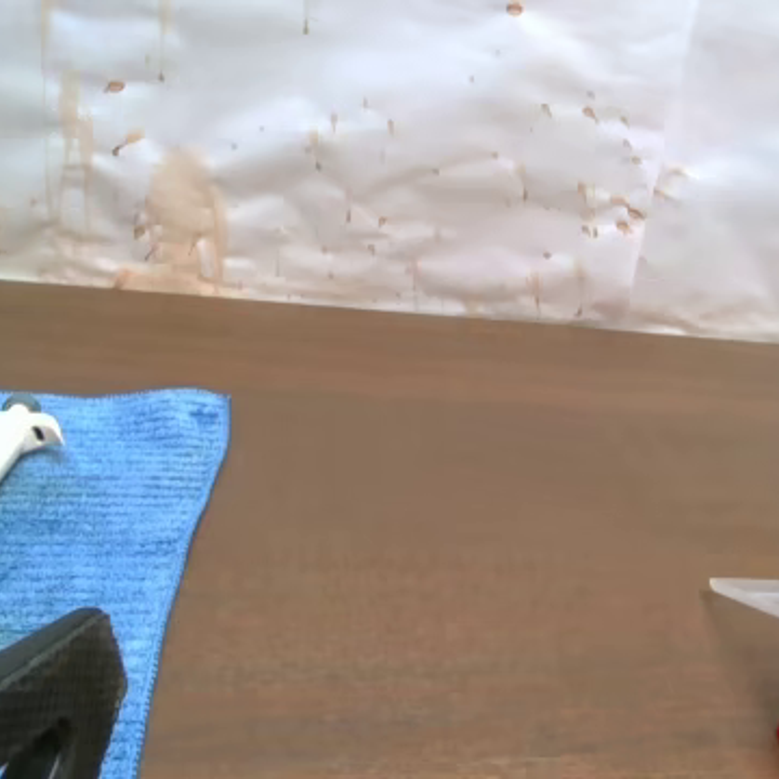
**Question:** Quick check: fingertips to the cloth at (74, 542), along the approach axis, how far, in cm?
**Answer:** 18.4

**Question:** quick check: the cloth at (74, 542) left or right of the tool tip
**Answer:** left

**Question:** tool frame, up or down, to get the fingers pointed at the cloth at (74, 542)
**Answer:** down

